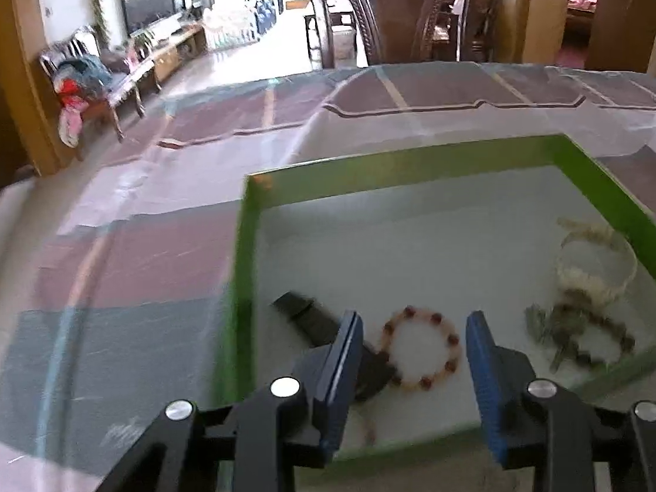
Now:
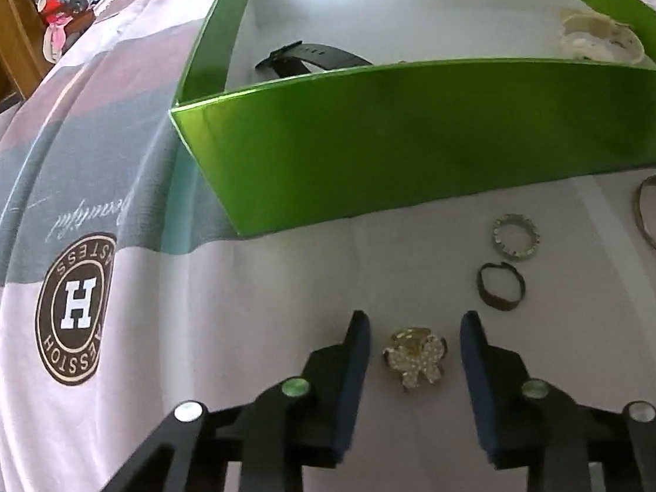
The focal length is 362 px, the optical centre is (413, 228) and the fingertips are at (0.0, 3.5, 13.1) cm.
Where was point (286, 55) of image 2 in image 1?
[307, 316]
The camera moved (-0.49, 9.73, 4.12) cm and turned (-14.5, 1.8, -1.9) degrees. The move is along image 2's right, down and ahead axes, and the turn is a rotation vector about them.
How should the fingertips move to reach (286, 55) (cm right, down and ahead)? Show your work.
Match in image 1: (307, 316)
Lens distortion: too large to triangulate
Depth ≈ 17.5 cm
Right of the camera ≈ -7.0 cm
Down from the camera ≈ -9.6 cm
From the fingertips = (right, down, depth) - fingertips = (-7.0, -9.6, 17.5) - (0.0, 3.5, 13.1) = (-7.0, -13.1, 4.4) cm
Would the fingertips close on that exact spot? no
